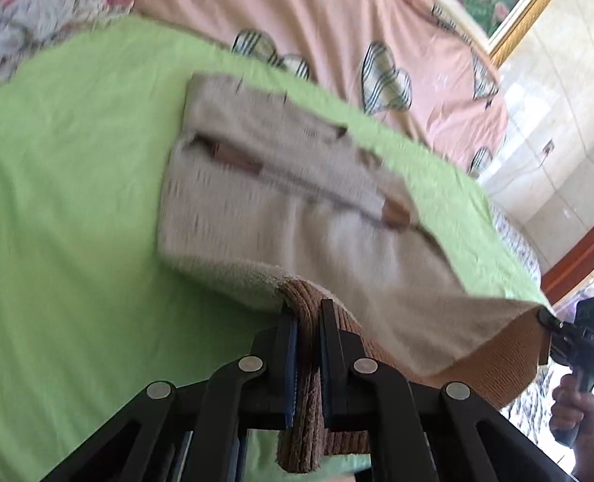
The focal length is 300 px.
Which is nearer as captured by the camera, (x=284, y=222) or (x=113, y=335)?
(x=113, y=335)

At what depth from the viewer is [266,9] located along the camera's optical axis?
49.0 centimetres

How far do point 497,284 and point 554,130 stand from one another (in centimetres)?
140.1

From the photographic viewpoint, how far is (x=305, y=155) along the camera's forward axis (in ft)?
1.503

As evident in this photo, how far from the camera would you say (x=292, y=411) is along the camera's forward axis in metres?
0.068

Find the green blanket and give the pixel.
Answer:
(37, 214)

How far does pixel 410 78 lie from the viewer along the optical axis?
0.686 m

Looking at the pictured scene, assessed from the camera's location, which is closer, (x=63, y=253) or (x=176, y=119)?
(x=63, y=253)

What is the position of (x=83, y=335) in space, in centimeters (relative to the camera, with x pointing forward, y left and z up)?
(14.8, 13.6, -6.1)

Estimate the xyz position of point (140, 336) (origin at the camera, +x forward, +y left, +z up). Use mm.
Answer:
(173, 104, -64)

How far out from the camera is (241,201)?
0.318 metres

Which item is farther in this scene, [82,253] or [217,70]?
[217,70]

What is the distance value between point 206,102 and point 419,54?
61.0cm

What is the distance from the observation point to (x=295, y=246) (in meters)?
0.317

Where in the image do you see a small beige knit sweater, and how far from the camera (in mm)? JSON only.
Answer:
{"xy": [275, 195], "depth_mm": 362}

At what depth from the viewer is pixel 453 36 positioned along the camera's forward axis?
0.679m

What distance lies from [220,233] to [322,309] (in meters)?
0.184

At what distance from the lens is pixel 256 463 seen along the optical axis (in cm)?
16.8

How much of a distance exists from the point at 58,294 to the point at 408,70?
848mm
